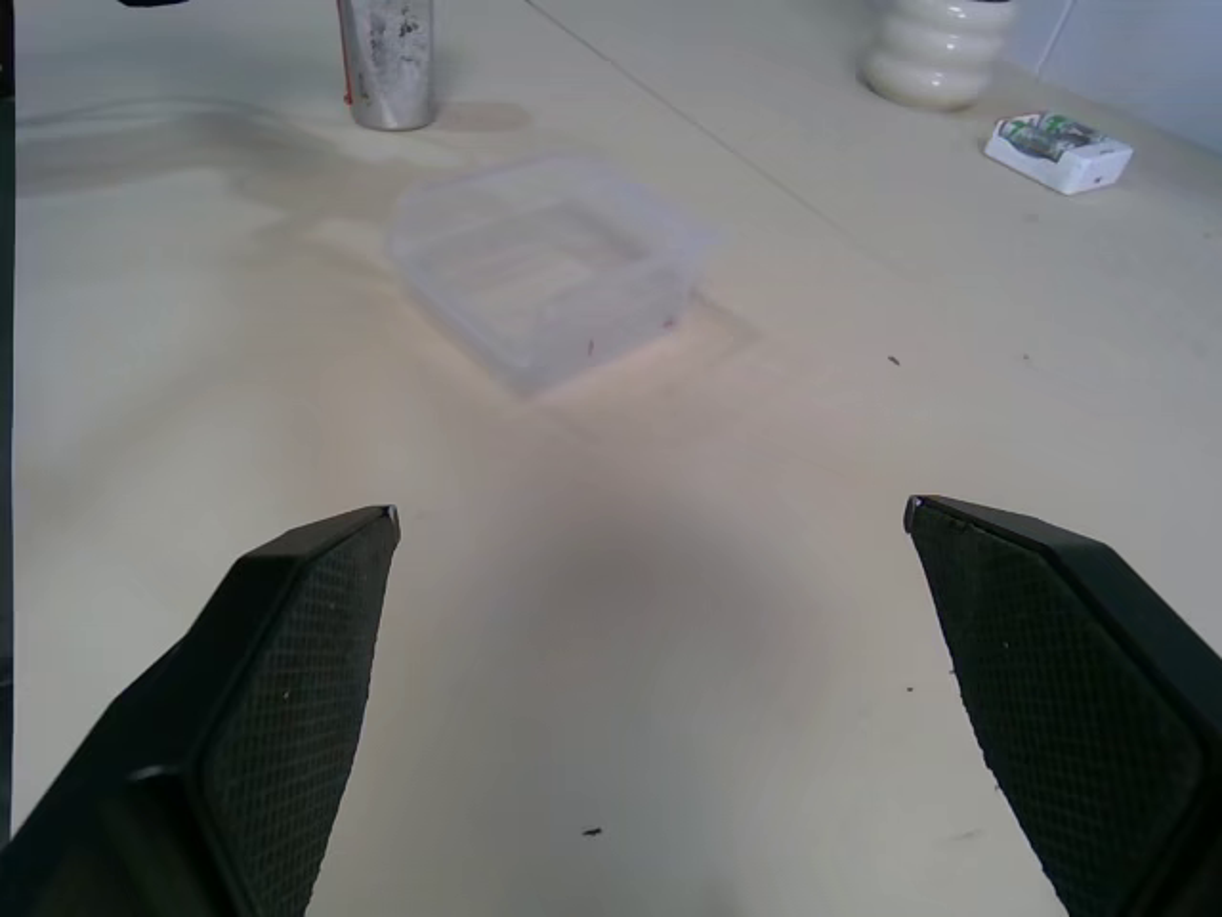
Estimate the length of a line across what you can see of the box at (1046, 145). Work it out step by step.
Actual size ≈ 8.8 cm
Opposite edges: (997, 122), (1116, 179)
Apparent size = √((1116 − 997)² + (179 − 122)²) = 132 px
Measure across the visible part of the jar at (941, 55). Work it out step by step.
Actual size ≈ 9.6 cm
Opposite edges: (865, 55), (997, 55)
Apparent size = 997 − 865 = 132 px
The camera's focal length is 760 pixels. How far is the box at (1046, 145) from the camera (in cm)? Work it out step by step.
Depth = focal length × actual size / apparent size = 760 × 8.8 / 132 = 50.7 cm
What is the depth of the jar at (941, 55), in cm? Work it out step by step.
Depth = focal length × actual size / apparent size = 760 × 9.6 / 132 = 55.3 cm
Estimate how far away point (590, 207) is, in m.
0.408
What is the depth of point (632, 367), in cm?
31.8
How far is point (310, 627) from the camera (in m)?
0.073
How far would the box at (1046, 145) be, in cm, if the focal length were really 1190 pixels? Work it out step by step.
Depth = focal length × actual size / apparent size = 1190 × 8.8 / 132 = 79.3 cm
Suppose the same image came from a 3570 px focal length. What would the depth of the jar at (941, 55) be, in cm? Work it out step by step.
Depth = focal length × actual size / apparent size = 3570 × 9.6 / 132 = 259.6 cm
